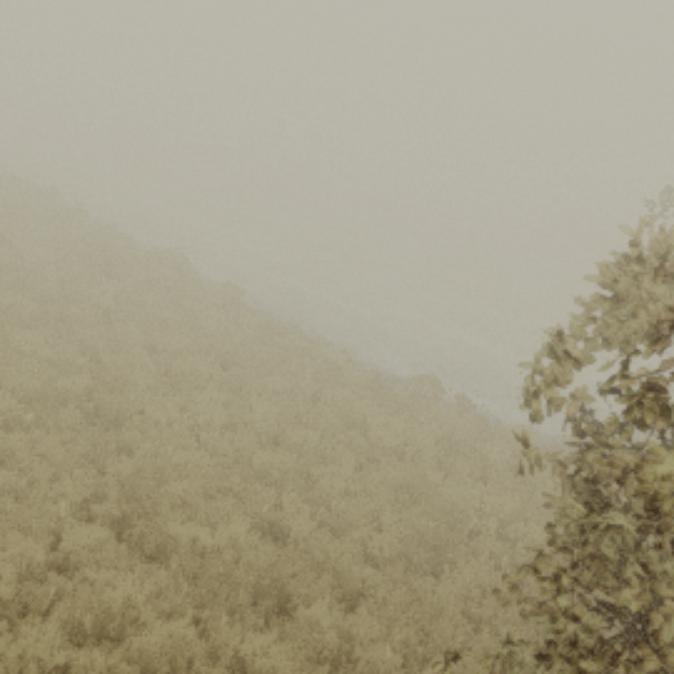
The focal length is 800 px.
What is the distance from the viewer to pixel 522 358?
23247mm

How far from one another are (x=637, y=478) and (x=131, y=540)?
20.2 feet

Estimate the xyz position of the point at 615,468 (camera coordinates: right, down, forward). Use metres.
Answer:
(1.55, 0.74, 4.63)

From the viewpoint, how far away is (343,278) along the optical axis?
26608 millimetres

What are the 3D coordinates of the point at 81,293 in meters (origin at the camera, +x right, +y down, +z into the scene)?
(-5.18, -0.87, 15.71)

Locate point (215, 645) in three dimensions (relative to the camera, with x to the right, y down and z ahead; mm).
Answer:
(-1180, 2962, 7513)

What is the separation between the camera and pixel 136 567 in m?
7.60

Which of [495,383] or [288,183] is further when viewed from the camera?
[288,183]

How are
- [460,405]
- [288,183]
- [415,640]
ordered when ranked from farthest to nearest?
[288,183] → [460,405] → [415,640]

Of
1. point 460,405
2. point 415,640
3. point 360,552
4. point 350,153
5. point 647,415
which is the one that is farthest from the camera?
point 350,153

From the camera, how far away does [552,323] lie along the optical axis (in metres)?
30.0

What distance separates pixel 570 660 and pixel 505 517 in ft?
18.7

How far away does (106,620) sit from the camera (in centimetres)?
739

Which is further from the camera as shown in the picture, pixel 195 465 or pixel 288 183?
pixel 288 183

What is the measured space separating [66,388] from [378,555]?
508 cm

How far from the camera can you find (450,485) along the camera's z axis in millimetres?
12503

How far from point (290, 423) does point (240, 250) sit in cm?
1425

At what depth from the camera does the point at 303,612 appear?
312 inches

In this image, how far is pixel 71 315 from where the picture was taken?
562 inches

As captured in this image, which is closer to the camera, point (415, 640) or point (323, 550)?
point (415, 640)
